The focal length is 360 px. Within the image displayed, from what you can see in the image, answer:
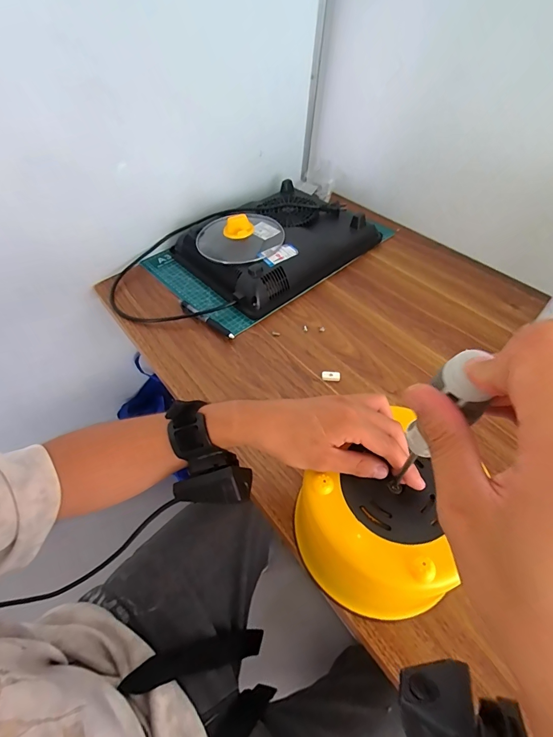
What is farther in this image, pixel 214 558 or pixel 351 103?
pixel 351 103

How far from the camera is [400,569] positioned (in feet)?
0.836

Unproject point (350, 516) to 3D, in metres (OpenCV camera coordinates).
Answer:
(0.058, 0.117, 0.280)

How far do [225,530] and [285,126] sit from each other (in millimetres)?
811

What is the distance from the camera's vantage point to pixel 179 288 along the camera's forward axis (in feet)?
2.193

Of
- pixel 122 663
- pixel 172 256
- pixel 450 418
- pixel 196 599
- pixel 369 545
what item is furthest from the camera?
pixel 172 256

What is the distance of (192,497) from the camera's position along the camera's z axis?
12.88 inches

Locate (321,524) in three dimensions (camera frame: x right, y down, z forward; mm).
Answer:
(36, 125, 286)

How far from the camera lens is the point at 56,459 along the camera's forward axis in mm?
329

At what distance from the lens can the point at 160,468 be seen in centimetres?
32.9

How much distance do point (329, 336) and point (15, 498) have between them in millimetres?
439

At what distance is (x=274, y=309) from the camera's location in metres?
0.619

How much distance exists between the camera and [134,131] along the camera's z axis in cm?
56.9

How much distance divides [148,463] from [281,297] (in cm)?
38.8

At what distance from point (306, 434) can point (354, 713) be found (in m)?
0.407

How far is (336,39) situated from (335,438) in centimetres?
81.2

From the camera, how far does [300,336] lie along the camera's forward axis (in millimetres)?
578

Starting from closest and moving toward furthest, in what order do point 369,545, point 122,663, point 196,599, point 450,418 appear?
point 450,418
point 369,545
point 122,663
point 196,599

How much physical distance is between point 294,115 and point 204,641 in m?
0.957

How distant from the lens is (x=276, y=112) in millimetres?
722

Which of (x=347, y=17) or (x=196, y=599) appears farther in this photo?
(x=347, y=17)

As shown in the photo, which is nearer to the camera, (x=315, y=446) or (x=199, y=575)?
(x=315, y=446)

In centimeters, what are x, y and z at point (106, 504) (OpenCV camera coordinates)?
(-16.2, 13.0, 34.0)
